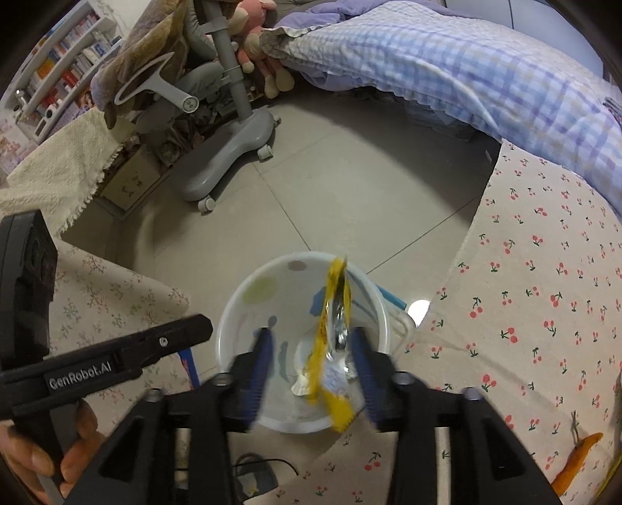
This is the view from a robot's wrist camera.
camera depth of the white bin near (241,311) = 277 millimeters
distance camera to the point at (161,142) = 1164 millimeters
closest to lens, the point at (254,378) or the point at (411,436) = The point at (411,436)
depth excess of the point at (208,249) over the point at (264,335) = 667 millimeters
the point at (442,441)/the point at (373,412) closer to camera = The point at (373,412)
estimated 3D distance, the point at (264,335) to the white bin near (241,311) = 174 millimeters
